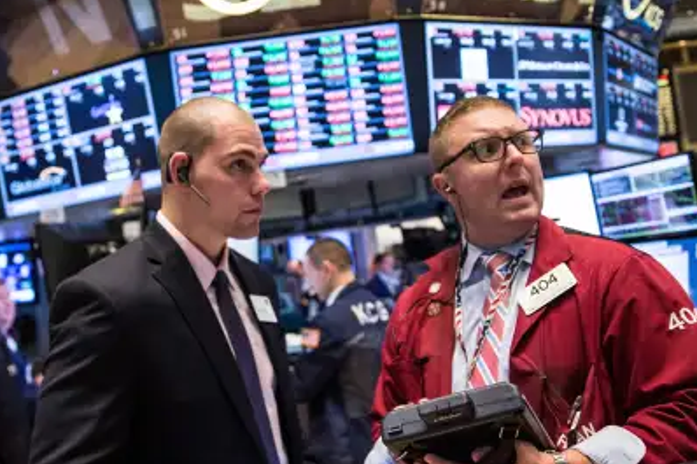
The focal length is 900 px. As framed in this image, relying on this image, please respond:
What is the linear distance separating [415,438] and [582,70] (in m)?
4.66

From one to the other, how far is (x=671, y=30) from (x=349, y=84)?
8.57 meters

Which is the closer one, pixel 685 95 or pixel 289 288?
pixel 289 288

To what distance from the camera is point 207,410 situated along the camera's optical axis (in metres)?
1.84

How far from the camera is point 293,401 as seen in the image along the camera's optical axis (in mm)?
2169

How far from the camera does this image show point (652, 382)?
1.66 m

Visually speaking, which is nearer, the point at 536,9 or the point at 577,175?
the point at 577,175

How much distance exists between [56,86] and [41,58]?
0.19 m

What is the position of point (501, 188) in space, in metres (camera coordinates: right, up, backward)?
(0.33, 0.10, -1.96)

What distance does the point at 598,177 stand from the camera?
14.3 feet

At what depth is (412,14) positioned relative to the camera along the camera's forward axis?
515 centimetres

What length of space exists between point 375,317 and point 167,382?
3094mm

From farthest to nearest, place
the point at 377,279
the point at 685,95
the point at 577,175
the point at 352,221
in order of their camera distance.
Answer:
the point at 685,95 > the point at 352,221 > the point at 377,279 > the point at 577,175

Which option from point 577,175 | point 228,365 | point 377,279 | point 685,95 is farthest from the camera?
point 685,95

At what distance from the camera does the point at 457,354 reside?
1.94 metres

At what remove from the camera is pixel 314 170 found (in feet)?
17.5

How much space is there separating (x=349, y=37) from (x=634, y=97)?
238cm

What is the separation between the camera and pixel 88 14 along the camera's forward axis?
5155 millimetres

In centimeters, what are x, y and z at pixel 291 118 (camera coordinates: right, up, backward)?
(-33, 65, -515)

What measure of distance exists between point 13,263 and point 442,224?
3.10 metres

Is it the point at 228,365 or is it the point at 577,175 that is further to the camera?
the point at 577,175

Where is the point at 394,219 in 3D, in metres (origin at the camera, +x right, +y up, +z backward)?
(0.33, 0.09, -6.44)

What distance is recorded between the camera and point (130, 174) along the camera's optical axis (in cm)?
524
